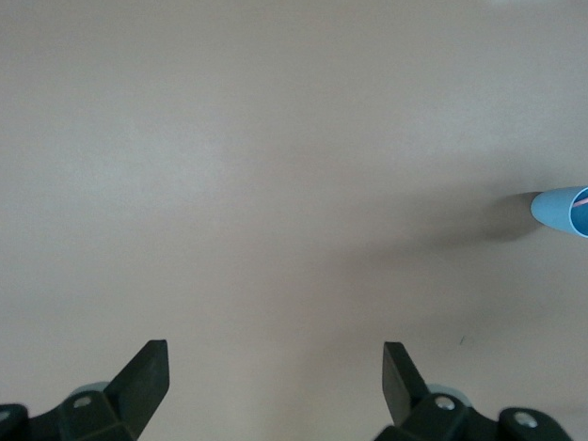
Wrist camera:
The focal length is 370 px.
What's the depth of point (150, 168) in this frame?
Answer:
about 61.3 cm
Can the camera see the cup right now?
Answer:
yes
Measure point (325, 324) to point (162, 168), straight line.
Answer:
about 39.2 cm
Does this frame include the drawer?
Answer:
no
